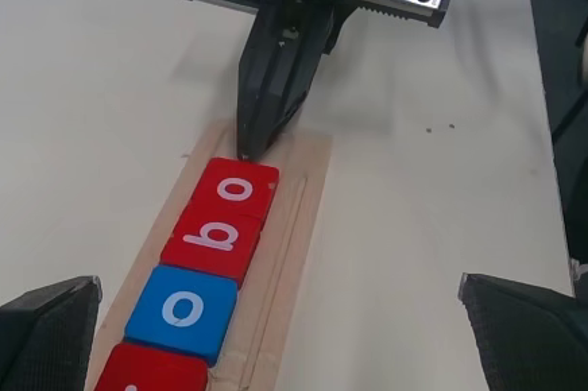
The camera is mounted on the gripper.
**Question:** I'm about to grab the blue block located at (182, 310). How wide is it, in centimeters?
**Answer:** 3.1 cm

